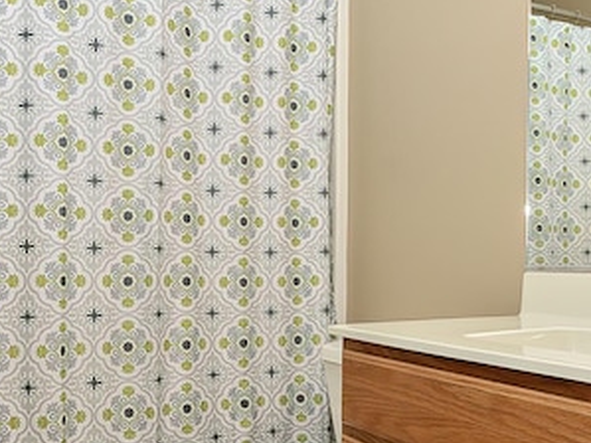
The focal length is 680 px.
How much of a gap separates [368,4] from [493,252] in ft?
3.06

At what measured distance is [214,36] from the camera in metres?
2.08

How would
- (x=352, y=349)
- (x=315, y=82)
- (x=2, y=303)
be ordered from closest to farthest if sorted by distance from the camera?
1. (x=352, y=349)
2. (x=2, y=303)
3. (x=315, y=82)

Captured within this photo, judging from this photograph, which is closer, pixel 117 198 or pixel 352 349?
pixel 352 349

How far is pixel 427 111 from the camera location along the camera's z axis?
1878 mm

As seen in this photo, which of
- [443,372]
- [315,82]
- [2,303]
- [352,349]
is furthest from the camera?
[315,82]

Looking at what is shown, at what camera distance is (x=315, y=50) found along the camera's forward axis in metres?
2.21

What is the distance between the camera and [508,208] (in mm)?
1620

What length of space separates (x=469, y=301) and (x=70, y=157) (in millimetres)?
1132

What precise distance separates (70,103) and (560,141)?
125 centimetres

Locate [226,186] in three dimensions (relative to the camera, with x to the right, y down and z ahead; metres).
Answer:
(-0.21, -0.10, 2.07)

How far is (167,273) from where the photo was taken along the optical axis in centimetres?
197

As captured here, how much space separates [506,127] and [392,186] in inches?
18.0

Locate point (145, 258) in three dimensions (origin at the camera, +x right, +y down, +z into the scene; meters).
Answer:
(-0.44, 0.11, 1.93)

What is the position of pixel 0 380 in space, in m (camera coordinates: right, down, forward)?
(-0.78, 0.42, 1.73)

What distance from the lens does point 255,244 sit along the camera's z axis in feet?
6.87

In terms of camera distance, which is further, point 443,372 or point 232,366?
point 232,366

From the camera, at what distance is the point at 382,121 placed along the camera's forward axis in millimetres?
2070

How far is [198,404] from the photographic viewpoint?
1.99 metres

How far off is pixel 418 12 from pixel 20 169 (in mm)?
1160

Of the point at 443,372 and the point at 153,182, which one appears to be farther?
the point at 153,182

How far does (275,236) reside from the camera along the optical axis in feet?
6.97

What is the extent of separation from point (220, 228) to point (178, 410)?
56 cm
